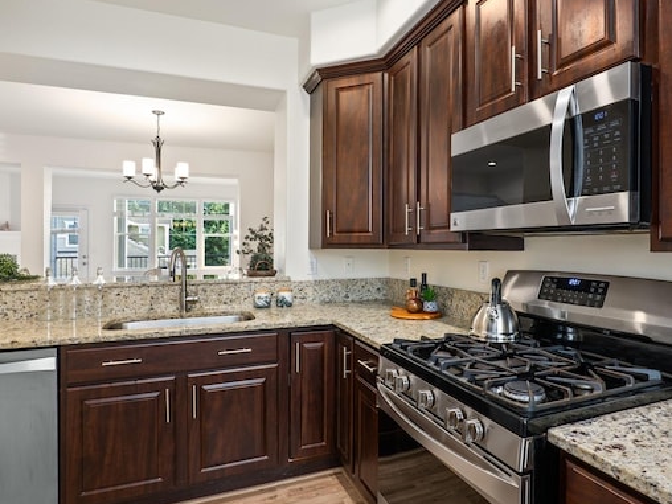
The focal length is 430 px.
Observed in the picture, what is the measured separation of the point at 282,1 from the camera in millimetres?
2475

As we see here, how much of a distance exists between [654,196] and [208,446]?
2158mm

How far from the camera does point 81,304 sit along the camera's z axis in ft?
8.27

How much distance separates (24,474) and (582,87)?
258cm

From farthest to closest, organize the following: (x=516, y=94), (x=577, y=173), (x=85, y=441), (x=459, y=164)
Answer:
(x=85, y=441)
(x=459, y=164)
(x=516, y=94)
(x=577, y=173)

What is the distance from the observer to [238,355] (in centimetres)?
223

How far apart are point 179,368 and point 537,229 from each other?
1.74 metres

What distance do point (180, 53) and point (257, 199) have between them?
3891 millimetres

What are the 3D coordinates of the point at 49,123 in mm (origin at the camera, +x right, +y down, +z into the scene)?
(-3100, -1399, 4945)

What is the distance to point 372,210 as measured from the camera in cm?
246

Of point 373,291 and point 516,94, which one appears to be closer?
point 516,94

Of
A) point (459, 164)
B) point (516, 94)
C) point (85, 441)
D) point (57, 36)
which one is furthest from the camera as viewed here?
point (57, 36)

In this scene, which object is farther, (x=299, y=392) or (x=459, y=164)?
(x=299, y=392)

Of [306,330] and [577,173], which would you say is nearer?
[577,173]

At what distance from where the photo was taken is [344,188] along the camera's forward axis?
2572 mm

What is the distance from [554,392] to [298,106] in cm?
247

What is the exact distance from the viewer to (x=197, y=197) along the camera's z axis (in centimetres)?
792

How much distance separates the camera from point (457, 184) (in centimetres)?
175

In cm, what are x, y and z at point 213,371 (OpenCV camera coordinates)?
(-60, 59, 219)

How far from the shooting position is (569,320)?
149cm

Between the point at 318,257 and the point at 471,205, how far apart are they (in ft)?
4.92

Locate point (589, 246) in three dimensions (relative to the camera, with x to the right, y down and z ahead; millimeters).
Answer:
(969, -20, 1569)

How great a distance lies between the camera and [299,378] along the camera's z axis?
2.32 m
